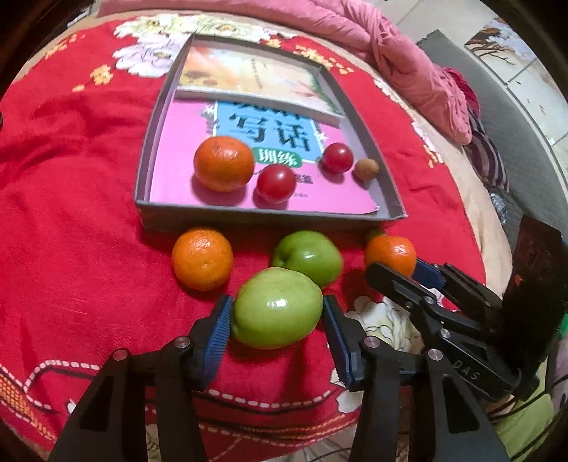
[request] I need to know which is nearer the camera, pixel (406, 314) or pixel (201, 294).
1) pixel (406, 314) 2) pixel (201, 294)
[reply] 2) pixel (201, 294)
[request] I need to know which is nearer the camera, pixel (203, 226) or pixel (271, 307).
1) pixel (271, 307) 2) pixel (203, 226)
[reply] 1) pixel (271, 307)
[request] I need to know which is nearer the camera, pixel (378, 110) or pixel (277, 216).
1) pixel (277, 216) 2) pixel (378, 110)
[reply] 1) pixel (277, 216)
[request] Can you tell how far pixel (281, 82) is from the camera?
1) 121 mm 2) 230 mm
[reply] 2) 230 mm
